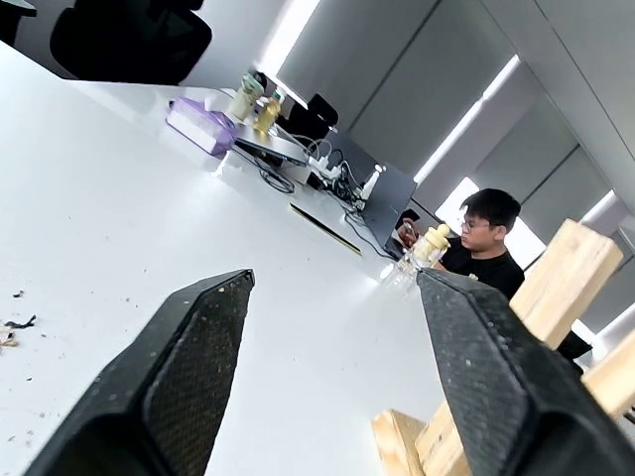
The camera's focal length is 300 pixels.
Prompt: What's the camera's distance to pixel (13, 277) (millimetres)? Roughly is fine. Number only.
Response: 173

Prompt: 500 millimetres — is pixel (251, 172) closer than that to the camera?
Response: No.

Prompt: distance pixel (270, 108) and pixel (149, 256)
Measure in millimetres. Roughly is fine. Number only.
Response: 1010

